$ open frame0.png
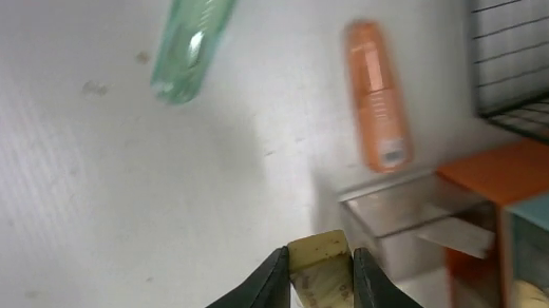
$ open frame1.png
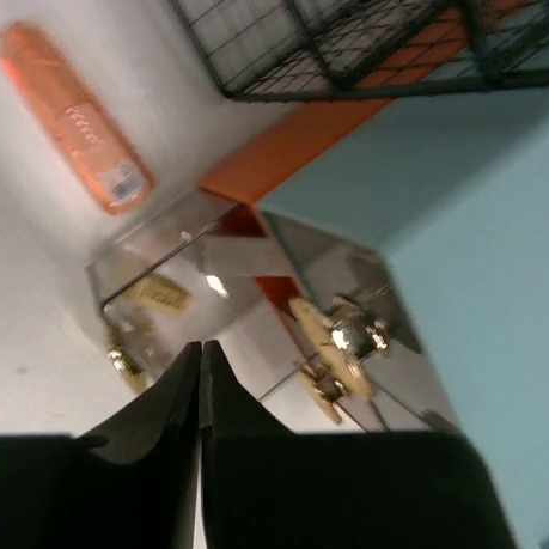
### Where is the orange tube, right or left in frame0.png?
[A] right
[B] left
[A]

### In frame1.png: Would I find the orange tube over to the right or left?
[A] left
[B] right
[A]

